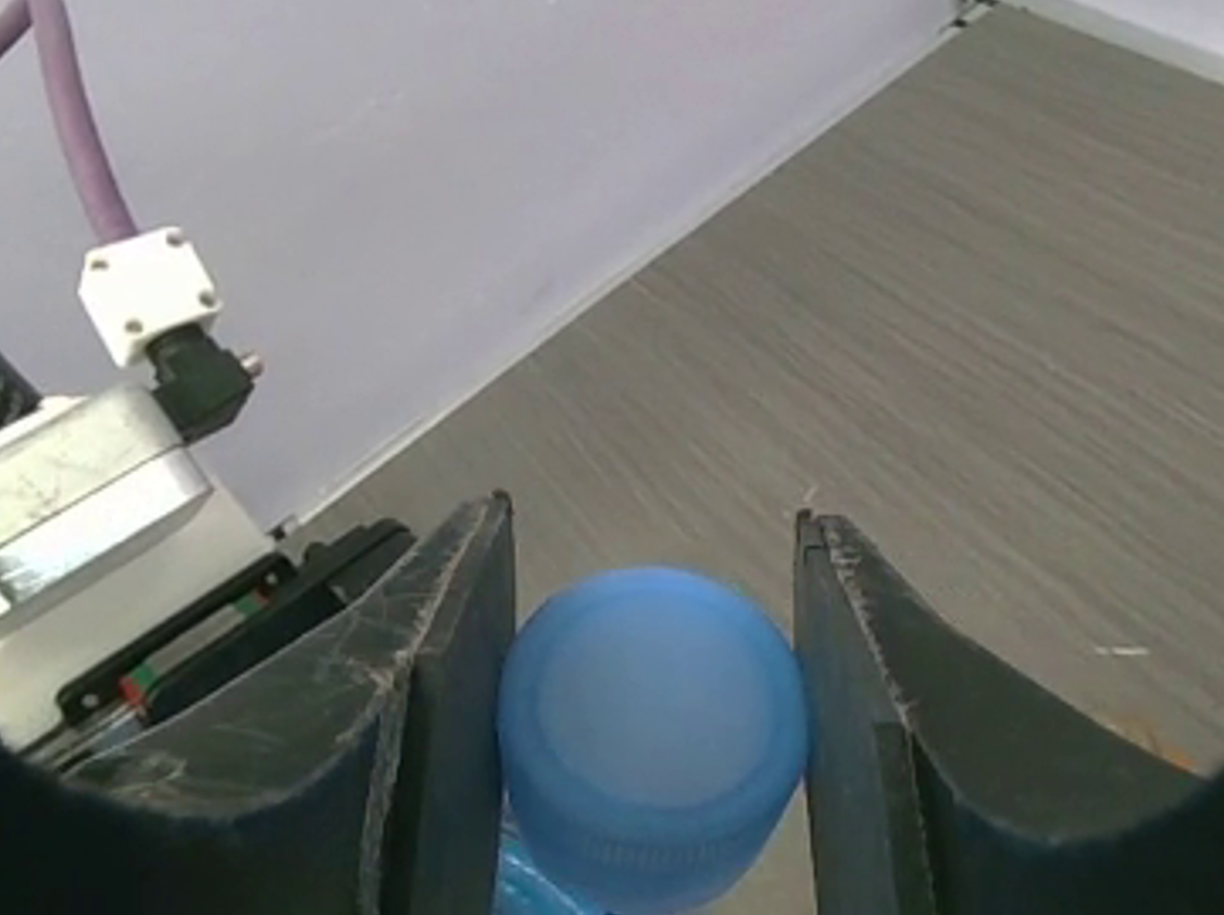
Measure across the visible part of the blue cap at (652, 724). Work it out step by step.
Physical span ≈ 3.2 cm
Edges: (652, 571), (652, 913)
Span in the image = 913 − 571 = 342 px
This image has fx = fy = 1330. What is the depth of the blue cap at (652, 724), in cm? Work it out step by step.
Depth = focal length × physical span ÷ span in the image = 1330 × 3.2 ÷ 342 = 12.4 cm
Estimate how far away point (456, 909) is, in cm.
10.5
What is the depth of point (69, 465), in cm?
21.8
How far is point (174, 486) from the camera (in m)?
0.22
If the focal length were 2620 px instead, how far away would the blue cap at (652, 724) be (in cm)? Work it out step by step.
Depth = focal length × physical span ÷ span in the image = 2620 × 3.2 ÷ 342 = 24.5 cm
